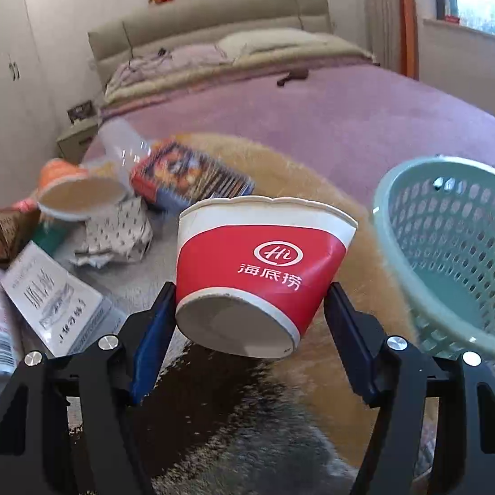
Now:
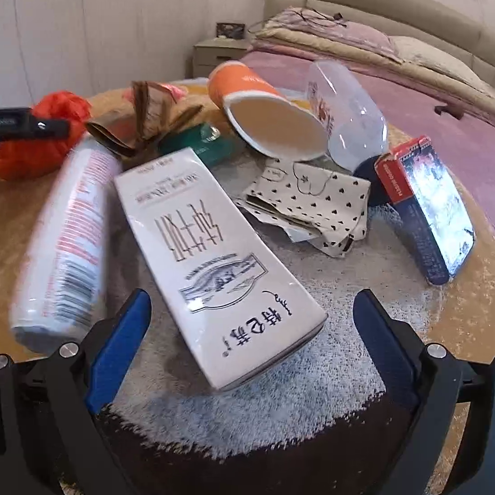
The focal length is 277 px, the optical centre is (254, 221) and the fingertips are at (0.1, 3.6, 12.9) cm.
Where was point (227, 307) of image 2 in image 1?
[59, 318]
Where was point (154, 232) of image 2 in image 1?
[24, 299]
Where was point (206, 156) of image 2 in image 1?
[49, 241]
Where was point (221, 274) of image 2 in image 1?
[56, 303]
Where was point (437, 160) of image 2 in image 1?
[184, 151]
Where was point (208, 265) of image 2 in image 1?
[50, 302]
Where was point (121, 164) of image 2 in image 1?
[3, 270]
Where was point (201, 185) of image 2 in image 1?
[39, 261]
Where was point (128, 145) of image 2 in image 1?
[4, 256]
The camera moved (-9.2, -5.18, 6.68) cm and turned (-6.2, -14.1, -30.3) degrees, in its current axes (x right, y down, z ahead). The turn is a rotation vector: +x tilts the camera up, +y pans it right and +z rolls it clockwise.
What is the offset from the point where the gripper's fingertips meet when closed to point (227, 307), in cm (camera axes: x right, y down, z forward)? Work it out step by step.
Same point in image 1: (59, 318)
Lens distortion: large, but it mostly cancels out here
Without the rotation = (59, 318) rotated by (6.2, 14.1, 30.3) degrees = (136, 198)
Parallax in y = 198 − 307 = -109 px
Pixels from centre = 198 − 221 = -23 px
Depth = (focal length × move down − pixels from centre × move ahead) ÷ parallax = (277 × (-5.18) − (-23) × 6.68) ÷ (-109) = (-1434.86 − (-153.64)) ÷ (-109) = -1281.22 ÷ (-109) = 11.8 cm
Right of the camera ≈ -1.2 cm
Down from the camera ≈ 3.8 cm
Offset = (right, down, depth) − fingertips = (-1.2, 3.8, 11.8) − (0.1, 3.6, 12.9) = (-1.3, 0.2, -1.1) cm
Between the fingers? yes
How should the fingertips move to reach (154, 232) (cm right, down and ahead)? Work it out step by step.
Same point in image 1: (24, 299)
Lens distortion: too large to triangulate
Depth ≈ 13.0 cm
Right of the camera ≈ -5.0 cm
Down from the camera ≈ 0.5 cm
Offset = (right, down, depth) − fingertips = (-5.0, 0.5, 13.0) − (0.1, 3.6, 12.9) = (-5.1, -3.1, 0.1) cm
Between the fingers? no
